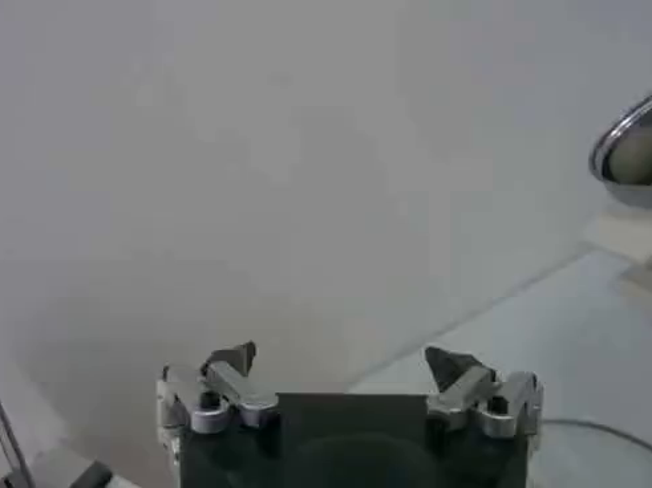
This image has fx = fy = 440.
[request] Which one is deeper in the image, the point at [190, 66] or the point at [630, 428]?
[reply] It's the point at [190, 66].
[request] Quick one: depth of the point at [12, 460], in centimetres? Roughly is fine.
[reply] 79 cm.
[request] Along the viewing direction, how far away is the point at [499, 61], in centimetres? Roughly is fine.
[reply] About 60 cm.
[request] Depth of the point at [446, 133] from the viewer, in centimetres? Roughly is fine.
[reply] It's roughly 64 cm from the lens.
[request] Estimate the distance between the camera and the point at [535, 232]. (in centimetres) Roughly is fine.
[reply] 67 cm from the camera.
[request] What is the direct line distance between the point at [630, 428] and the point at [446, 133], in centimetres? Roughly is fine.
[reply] About 42 cm, straight-line.
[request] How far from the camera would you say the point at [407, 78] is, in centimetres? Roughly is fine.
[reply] It's about 61 cm away.
